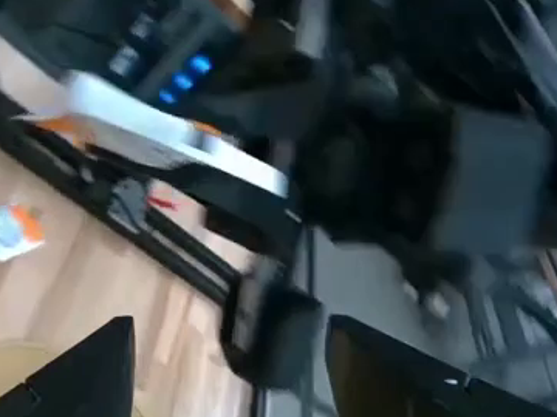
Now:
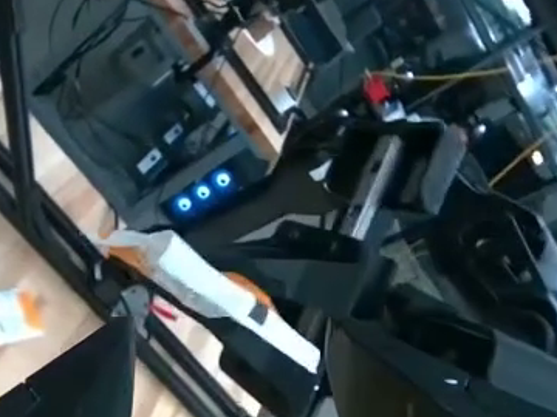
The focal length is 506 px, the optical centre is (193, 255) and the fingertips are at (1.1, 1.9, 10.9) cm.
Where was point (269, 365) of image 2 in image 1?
[244, 204]
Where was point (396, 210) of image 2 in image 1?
[343, 20]
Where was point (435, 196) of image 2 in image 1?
out of view
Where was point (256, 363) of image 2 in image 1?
[233, 209]
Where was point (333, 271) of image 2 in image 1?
[286, 95]
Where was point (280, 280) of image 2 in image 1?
[232, 115]
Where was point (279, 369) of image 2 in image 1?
[253, 206]
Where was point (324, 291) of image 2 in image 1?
[283, 118]
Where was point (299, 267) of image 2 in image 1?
[248, 99]
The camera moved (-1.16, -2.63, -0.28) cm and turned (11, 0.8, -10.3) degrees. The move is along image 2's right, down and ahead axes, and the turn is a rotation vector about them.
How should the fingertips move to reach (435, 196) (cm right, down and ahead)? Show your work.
Same point in image 1: out of view, so can't triangulate
Depth by eye ~ 19.2 cm
Right of the camera = (x - centre x) * depth / focal length = (435 - 193) * 19.2 / 506 = 9.2 cm
Down from the camera = (y - centre y) * depth / focal length = (196 - 255) * 19.2 / 506 = -2.2 cm
From the fingertips = (right, down, depth) - fingertips = (9.2, -2.2, 19.2) - (1.1, 1.9, 10.9) = (8.1, -4.1, 8.3) cm
Would the fingertips close on that exact spot? no
